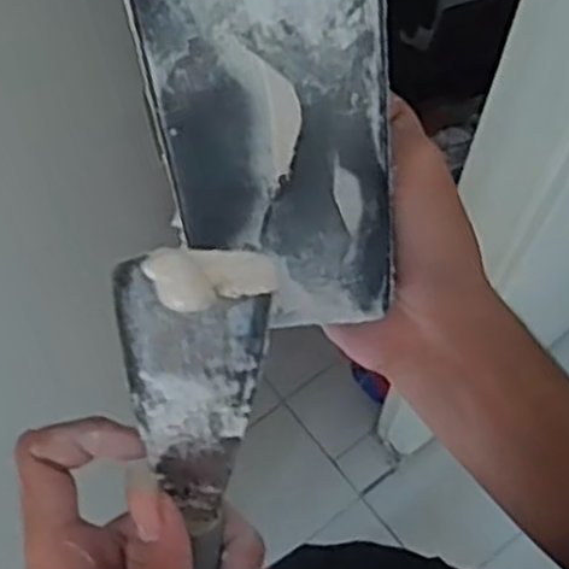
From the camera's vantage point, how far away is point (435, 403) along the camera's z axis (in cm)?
36.0

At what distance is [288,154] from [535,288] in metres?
2.165

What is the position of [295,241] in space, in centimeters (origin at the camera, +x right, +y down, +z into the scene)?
(0.4, -1.5, 30.6)

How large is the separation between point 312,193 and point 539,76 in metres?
0.565

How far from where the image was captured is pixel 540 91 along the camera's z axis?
0.807m

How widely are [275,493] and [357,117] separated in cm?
122.2

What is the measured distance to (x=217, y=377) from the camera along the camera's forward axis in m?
0.269

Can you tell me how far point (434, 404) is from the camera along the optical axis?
361mm

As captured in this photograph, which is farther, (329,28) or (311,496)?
(311,496)

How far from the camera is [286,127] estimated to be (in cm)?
28.8

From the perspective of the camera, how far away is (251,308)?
10.19 inches

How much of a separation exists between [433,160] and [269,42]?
7.6cm

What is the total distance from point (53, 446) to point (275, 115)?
133mm

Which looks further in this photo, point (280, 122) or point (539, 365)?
point (539, 365)

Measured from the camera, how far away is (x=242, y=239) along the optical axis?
30.5 centimetres

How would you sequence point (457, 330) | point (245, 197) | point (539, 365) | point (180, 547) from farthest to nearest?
point (539, 365)
point (457, 330)
point (245, 197)
point (180, 547)

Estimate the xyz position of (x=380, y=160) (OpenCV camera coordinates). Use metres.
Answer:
(0.032, -0.041, 0.294)

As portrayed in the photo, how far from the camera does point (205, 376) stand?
0.883 ft

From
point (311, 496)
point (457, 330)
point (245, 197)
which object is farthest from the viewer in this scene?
point (311, 496)

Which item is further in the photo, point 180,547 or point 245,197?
point 245,197

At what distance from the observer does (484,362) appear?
0.341 metres

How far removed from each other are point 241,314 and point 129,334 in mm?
35

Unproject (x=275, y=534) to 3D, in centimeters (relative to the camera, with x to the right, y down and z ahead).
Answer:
(-1.5, 41.8, 145.0)
